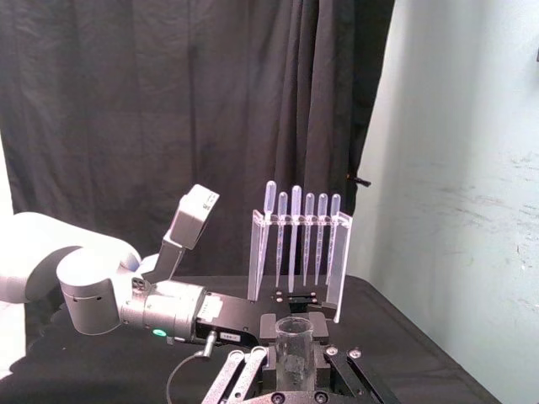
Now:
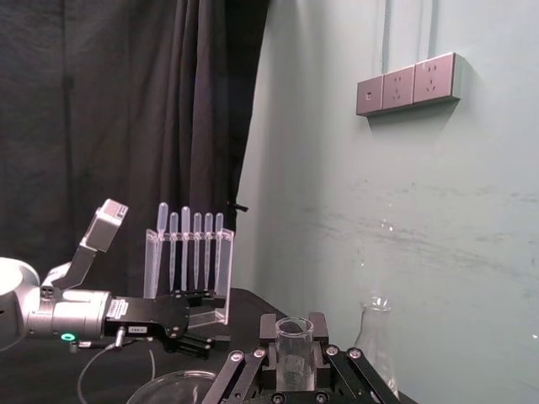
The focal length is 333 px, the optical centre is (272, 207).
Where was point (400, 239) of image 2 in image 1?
out of view
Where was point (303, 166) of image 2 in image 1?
[444, 134]
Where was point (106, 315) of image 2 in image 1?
[197, 315]
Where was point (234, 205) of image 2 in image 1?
[355, 179]
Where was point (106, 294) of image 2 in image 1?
[200, 289]
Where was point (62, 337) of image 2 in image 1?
[154, 332]
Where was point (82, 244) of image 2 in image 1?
[166, 238]
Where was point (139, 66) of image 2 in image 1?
[259, 28]
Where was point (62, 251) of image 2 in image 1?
hidden
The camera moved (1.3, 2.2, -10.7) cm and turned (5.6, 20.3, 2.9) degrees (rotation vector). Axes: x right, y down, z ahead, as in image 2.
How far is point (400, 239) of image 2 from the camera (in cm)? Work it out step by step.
Match in image 1: out of view, so can't triangulate
Depth ≈ 81.3 cm
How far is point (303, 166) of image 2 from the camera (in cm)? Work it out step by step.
Match in image 1: (444, 134)
Lens distortion: small
Corrected for the turn = (444, 134) rotated by (-5.6, -20.3, -2.9) degrees = (309, 169)
Parallax in x = 309 - 303 = 6 px, too small to triangulate
Depth ≈ 116.5 cm
